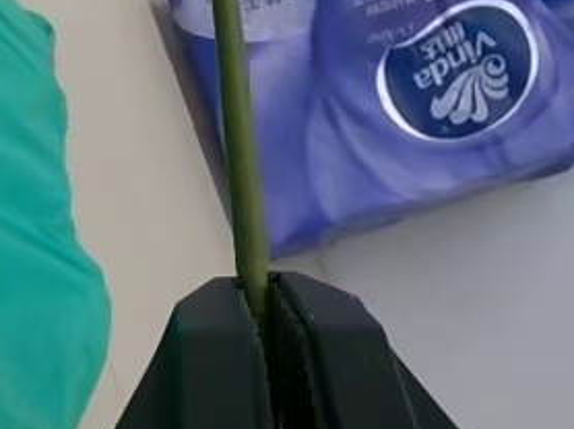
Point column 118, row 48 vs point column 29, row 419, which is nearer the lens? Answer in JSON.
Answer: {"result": "point column 29, row 419"}
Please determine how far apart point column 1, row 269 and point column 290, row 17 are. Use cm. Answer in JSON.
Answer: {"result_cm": 35.7}
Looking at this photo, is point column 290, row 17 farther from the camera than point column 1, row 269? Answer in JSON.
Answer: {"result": true}
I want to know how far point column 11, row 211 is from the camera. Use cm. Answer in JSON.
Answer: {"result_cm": 33.9}
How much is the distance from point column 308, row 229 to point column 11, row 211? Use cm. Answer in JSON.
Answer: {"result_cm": 30.5}
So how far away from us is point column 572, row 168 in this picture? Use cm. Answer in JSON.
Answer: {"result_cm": 67.9}
